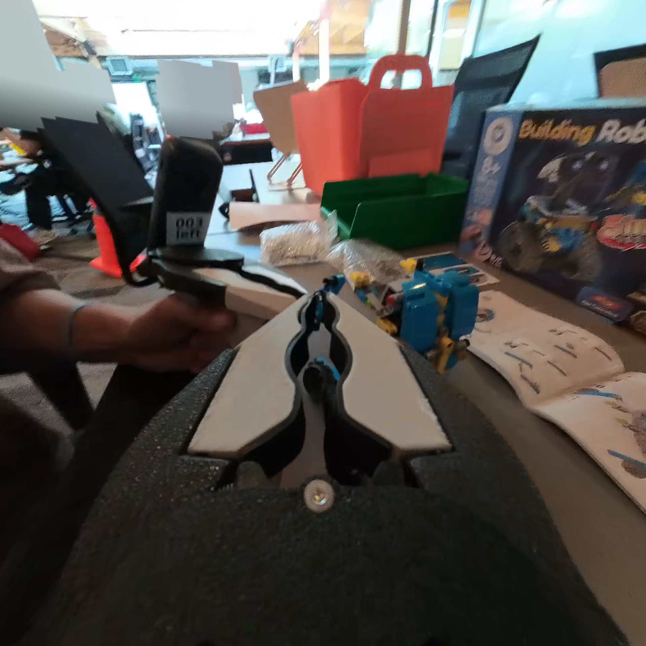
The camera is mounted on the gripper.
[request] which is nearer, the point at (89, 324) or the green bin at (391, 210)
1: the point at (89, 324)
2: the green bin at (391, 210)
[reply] 1
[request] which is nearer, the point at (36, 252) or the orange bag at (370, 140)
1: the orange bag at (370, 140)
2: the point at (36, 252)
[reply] 1
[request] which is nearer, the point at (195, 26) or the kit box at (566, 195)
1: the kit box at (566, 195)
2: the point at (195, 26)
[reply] 1
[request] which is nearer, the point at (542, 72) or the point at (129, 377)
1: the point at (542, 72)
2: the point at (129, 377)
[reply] 2
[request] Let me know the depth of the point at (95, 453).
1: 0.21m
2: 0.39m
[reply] 1
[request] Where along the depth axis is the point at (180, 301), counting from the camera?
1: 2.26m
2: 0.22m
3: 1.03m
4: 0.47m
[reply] 2
